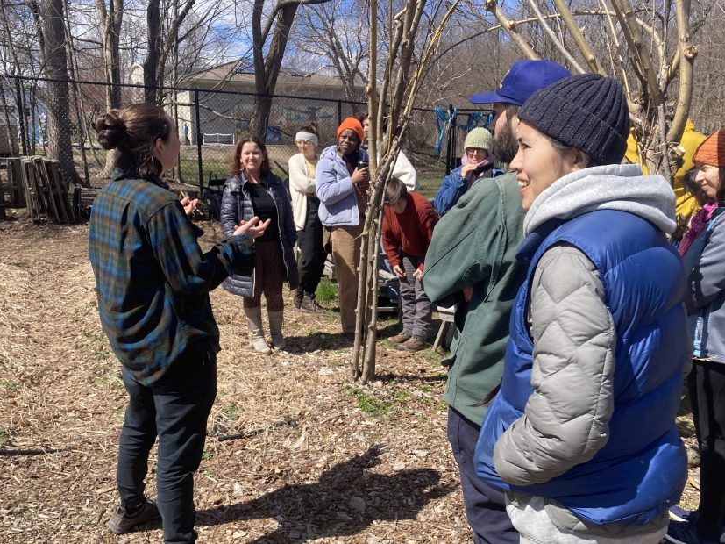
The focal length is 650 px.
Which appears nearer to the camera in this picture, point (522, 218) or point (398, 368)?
point (522, 218)

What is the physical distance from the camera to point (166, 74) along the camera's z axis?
53.9ft

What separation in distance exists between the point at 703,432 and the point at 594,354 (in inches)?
72.8

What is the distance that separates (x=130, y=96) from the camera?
19.8m

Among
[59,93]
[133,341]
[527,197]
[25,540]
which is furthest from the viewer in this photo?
[59,93]

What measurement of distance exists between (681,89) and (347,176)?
10.8 feet

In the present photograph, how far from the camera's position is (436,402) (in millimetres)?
4438

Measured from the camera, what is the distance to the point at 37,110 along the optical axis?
14.5 meters

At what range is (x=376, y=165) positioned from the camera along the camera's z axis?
4226 millimetres

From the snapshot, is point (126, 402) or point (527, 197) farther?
point (126, 402)

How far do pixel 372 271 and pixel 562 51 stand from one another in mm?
1934

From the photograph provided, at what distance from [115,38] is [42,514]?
47.8 feet

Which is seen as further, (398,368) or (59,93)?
(59,93)

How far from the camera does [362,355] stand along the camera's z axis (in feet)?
16.2

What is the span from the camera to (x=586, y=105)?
5.04 ft

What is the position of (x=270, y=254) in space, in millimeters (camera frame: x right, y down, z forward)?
(-742, -138, 5203)

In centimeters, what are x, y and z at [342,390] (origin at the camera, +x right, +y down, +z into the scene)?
(-14, 83, 453)

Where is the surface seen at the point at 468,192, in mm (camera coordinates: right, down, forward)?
(344, -257, 2110)

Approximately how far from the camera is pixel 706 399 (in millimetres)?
2880

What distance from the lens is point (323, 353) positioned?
5.36 metres

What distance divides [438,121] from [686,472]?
52.4 feet

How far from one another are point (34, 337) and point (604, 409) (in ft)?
17.6

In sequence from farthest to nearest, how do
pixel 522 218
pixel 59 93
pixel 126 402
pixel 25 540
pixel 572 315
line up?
pixel 59 93 → pixel 126 402 → pixel 25 540 → pixel 522 218 → pixel 572 315
